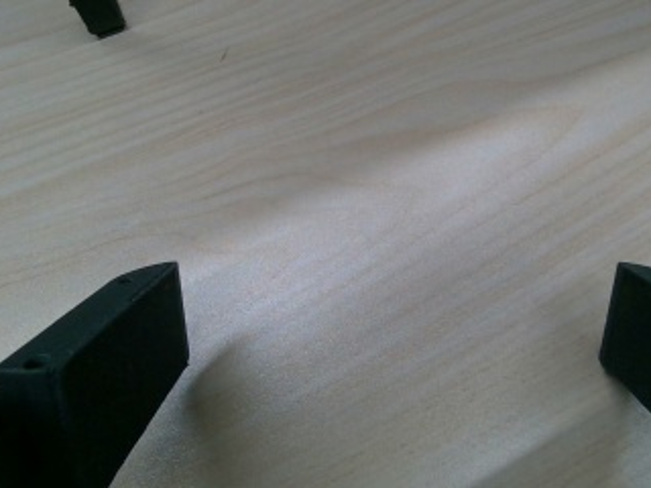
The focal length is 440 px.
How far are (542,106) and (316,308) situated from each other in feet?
0.405

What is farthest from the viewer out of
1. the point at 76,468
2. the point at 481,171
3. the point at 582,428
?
the point at 481,171

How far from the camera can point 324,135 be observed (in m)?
0.178

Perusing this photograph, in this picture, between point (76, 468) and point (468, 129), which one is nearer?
point (76, 468)

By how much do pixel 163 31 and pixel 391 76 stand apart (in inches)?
4.69

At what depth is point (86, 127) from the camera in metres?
0.195

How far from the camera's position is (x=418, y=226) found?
0.501ft

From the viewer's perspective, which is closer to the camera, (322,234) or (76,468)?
(76,468)

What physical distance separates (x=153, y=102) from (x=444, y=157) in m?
0.127

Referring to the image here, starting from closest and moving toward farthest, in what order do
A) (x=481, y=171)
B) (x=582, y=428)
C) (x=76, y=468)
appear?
1. (x=76, y=468)
2. (x=582, y=428)
3. (x=481, y=171)

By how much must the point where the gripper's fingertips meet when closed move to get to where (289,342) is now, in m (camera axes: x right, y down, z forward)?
(-0.028, 0.024, 0.026)

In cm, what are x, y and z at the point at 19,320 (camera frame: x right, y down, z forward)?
(-10.2, 2.5, 15.2)

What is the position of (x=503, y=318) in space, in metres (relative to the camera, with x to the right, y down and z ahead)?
(0.055, 0.023, 0.133)

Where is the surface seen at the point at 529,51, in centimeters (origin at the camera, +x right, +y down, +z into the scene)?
(9.2, -8.6, 19.1)

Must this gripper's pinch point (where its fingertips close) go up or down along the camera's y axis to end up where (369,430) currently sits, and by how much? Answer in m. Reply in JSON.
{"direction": "down", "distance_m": 0.046}

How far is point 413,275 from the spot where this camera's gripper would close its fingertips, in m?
0.035

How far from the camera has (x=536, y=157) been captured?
0.162m

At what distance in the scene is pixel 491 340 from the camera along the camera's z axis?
0.131 meters

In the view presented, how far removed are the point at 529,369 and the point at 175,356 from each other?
97 millimetres

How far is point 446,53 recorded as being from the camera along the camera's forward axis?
0.196 meters

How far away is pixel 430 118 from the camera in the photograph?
0.581 ft

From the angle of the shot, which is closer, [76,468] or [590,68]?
[76,468]

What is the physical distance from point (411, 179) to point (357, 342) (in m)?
0.065

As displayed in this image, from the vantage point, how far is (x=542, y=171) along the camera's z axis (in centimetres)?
15.9

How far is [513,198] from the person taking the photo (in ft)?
0.505

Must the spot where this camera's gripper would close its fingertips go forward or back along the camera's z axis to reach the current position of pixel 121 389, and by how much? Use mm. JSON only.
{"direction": "back", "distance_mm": 33}
